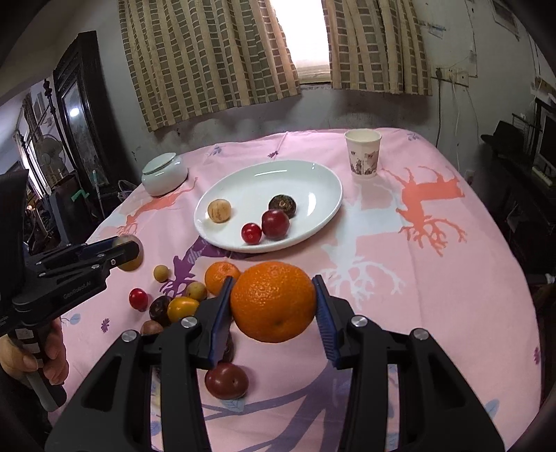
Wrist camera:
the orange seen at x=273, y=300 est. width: 4.1 cm
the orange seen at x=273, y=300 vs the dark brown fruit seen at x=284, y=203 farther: the dark brown fruit
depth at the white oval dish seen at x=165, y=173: 49.5 cm
